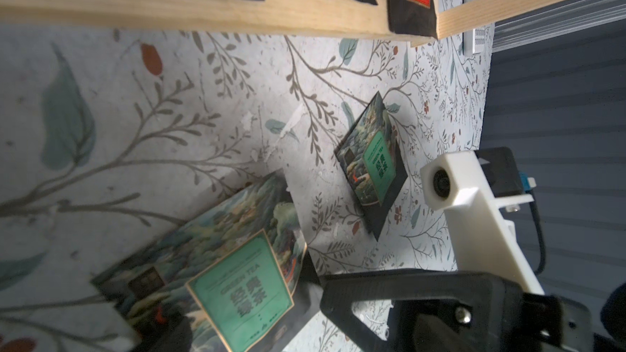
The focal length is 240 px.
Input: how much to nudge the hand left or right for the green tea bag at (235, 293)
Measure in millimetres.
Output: left: 29 mm
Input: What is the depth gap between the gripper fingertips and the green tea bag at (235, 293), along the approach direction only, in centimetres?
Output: 1.5 cm
